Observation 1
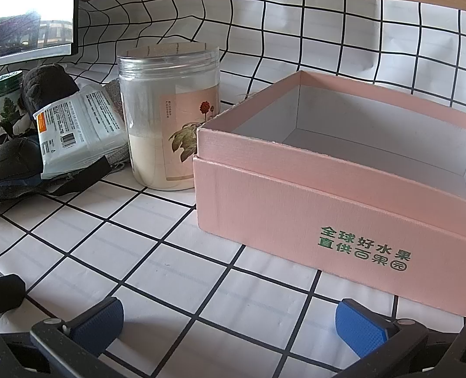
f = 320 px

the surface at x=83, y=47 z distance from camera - 482 millimetres
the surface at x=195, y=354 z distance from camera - 131 millimetres
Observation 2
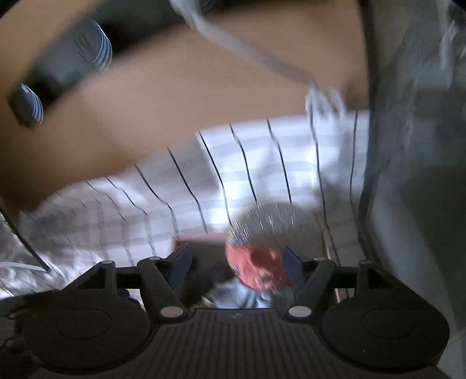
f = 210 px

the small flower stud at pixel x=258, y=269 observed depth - 183 millimetres
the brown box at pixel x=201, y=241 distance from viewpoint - 278 millimetres
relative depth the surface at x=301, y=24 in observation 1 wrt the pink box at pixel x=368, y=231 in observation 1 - 183 millimetres
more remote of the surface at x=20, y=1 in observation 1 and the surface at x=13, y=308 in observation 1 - The surface at x=20, y=1 in observation 1
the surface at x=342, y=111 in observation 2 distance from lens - 186 millimetres
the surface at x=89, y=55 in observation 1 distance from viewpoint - 477 millimetres
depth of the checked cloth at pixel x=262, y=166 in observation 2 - 277 millimetres
